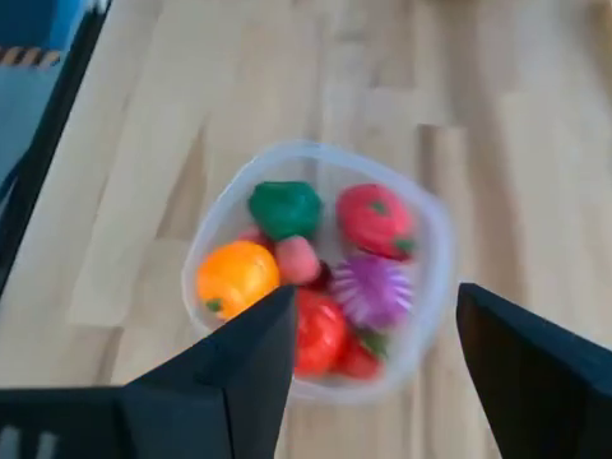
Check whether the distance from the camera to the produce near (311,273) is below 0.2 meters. No
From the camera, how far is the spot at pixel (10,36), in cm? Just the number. 41.5
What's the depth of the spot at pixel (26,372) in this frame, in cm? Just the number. 29.8
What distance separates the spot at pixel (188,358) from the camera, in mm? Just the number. 69
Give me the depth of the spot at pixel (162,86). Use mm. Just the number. 386
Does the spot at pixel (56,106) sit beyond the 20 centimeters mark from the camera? Yes
